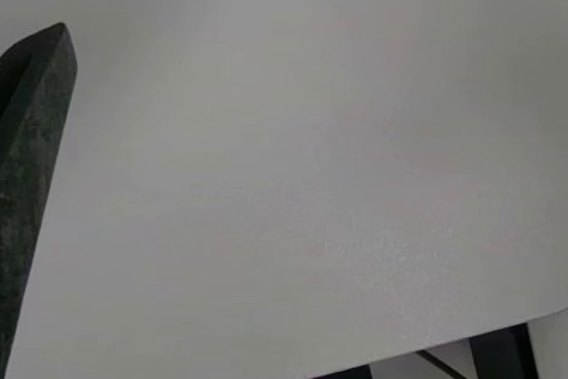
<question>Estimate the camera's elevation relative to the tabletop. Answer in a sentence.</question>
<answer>It's 273 mm up.</answer>
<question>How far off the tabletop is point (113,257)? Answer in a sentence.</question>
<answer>Its height is 0 mm.</answer>
